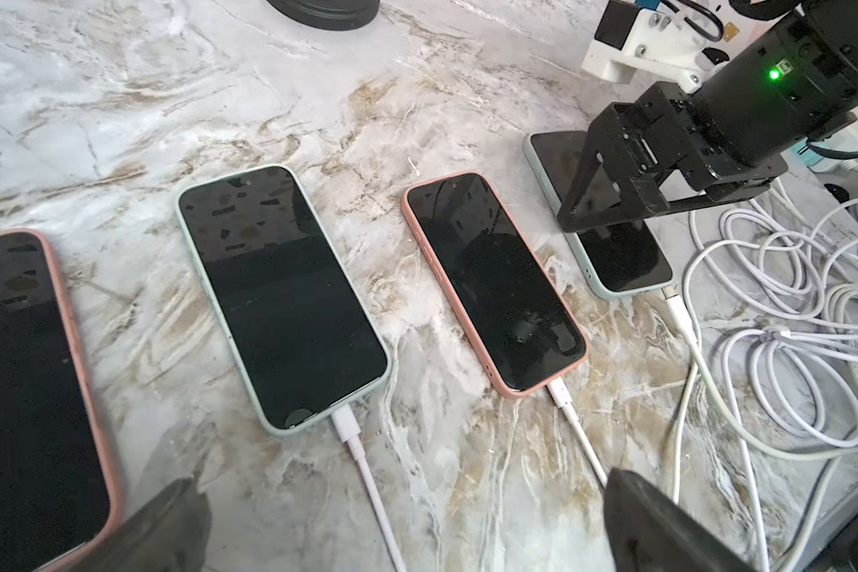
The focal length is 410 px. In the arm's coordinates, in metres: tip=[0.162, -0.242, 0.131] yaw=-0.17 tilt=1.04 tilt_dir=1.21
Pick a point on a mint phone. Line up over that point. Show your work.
Mint phone: at (300, 332)
Where the gripper would land: (328, 514)
Offset right in the image ≈ -0.024 m
Offset up in the image ≈ 0.078 m
Image right, in the arm's axes = (cos(yaw), sin(yaw)) = (cos(-0.17), sin(-0.17)) = (0.986, -0.169)
Image up, in the arm's axes = (-sin(yaw), cos(yaw)) = (0.169, 0.986)
Move = offset right × image right + offset up × image up = -0.024 × (0.986, -0.169) + 0.078 × (0.169, 0.986) = (-0.010, 0.081) m
New position = tip + move = (0.162, -0.242) + (-0.010, 0.081) = (0.152, -0.161) m
Distance to move = √((-0.010)² + 0.081²) = 0.082 m
Lined up before the move (within 0.02 m)? 0.082 ≥ 0.02, so no
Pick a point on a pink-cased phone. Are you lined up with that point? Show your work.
Pink-cased phone: at (505, 391)
Where the gripper would land: (328, 514)
Offset right in the image ≈ 0.096 m
Offset up in the image ≈ 0.058 m
Image right, in the arm's axes = (cos(yaw), sin(yaw)) = (cos(-0.17), sin(-0.17)) = (0.986, -0.169)
Image up, in the arm's axes = (-sin(yaw), cos(yaw)) = (0.169, 0.986)
Move = offset right × image right + offset up × image up = 0.096 × (0.986, -0.169) + 0.058 × (0.169, 0.986) = (0.104, 0.041) m
New position = tip + move = (0.162, -0.242) + (0.104, 0.041) = (0.266, -0.201) m
Distance to move = √(0.104² + 0.041²) = 0.112 m
Lined up (within 0.02 m)? 0.112 ≥ 0.02, so no
